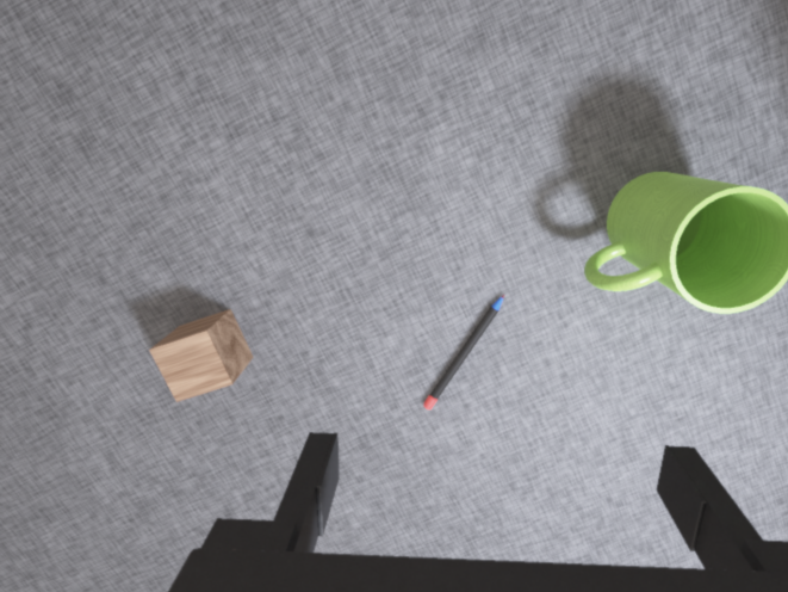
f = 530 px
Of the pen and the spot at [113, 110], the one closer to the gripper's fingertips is the pen.
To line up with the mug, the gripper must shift right.
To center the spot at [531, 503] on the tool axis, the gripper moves 0.068 metres to the right and 0.251 metres down.
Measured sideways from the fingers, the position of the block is 0.191 metres to the left.
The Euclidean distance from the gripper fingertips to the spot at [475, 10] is 0.328 metres.
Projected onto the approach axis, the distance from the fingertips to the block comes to 0.225 metres.
